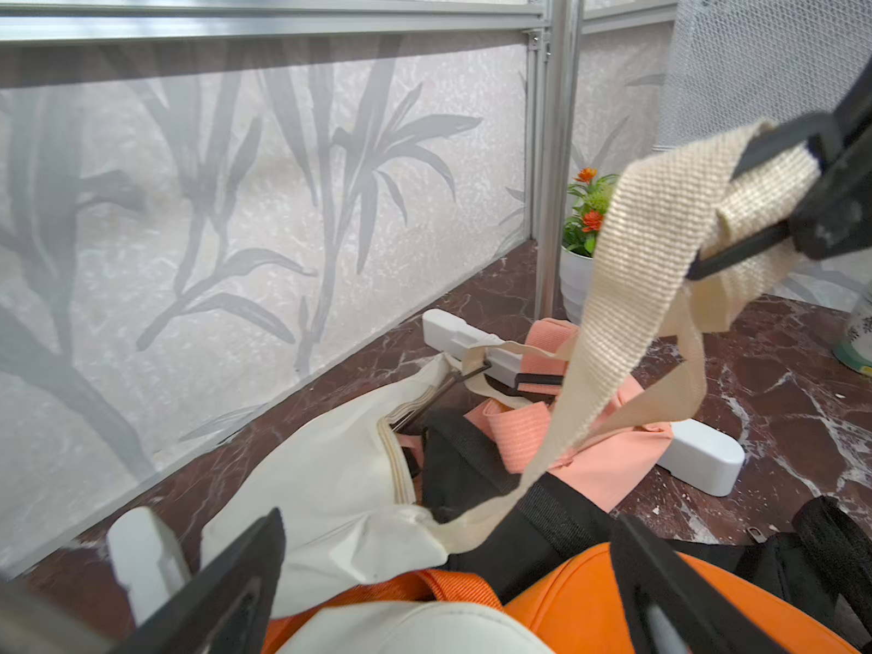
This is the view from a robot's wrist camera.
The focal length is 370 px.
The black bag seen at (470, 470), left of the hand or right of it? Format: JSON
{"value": "right"}

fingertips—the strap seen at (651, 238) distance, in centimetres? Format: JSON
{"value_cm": 9}

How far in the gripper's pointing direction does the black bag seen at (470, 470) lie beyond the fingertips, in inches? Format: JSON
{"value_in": 5}

